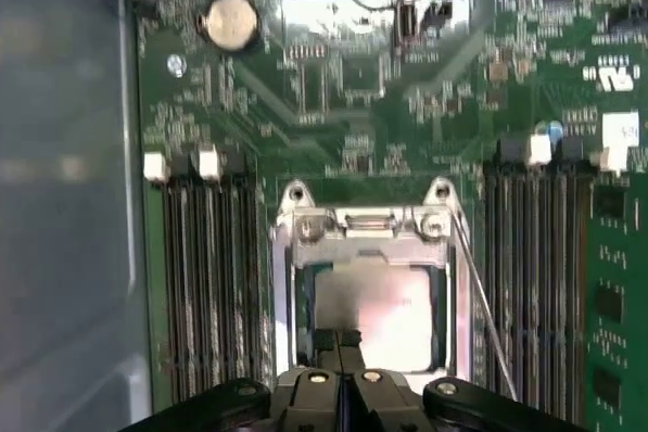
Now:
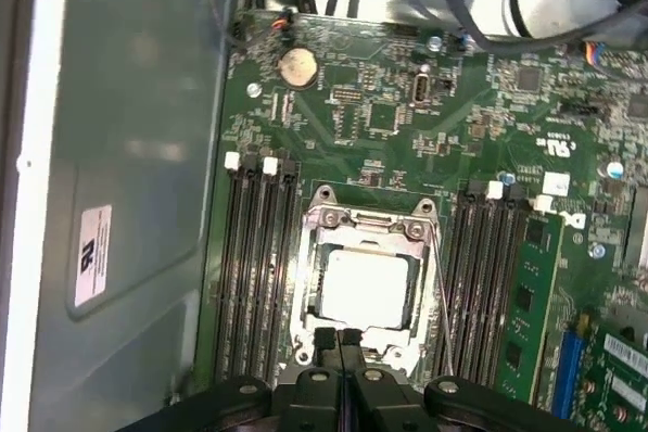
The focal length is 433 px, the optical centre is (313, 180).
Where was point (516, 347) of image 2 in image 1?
[609, 377]
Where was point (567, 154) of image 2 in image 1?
[629, 85]
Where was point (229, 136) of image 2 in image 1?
[153, 135]
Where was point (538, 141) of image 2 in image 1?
[586, 73]
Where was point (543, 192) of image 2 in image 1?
[605, 145]
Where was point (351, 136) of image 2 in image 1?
[320, 108]
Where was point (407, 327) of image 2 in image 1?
[441, 364]
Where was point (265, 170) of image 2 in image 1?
[203, 173]
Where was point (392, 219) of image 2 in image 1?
[396, 216]
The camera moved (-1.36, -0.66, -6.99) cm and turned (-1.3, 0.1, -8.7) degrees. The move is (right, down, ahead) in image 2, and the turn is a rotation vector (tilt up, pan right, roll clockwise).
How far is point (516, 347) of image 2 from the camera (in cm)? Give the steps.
Same point in image 1: (609, 377)
Lens distortion: small
With the camera's turn undone = (609, 377) rotated by (1.3, -0.1, 8.7) degrees = (573, 407)
Disparity in y = 407 − 347 = 60 px
Pixels from centre = 407 − 180 = 227 px
Depth = (focal length × move down − pixels from centre × move ahead) ÷ disparity = (433 × (-0.66) − 227 × (-6.99)) ÷ 60 = (-285.78 − (-1586.73)) ÷ 60 = 1300.95 ÷ 60 = 21.7 cm
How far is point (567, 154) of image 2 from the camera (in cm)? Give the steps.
Same point in image 1: (629, 85)
Lens distortion: small
With the camera's turn undone = (629, 85) rotated by (1.3, -0.1, 8.7) degrees = (641, 124)
Disparity in x = 641 − 567 = 74 px
Pixels from centre = 641 − 313 = 328 px
Depth = (focal length × move right − pixels from centre × move ahead) ÷ disparity = (433 × (-1.36) − 328 × (-6.99)) ÷ 74 = (-588.88 − (-2292.72)) ÷ 74 = 1703.84 ÷ 74 = 23.0 cm
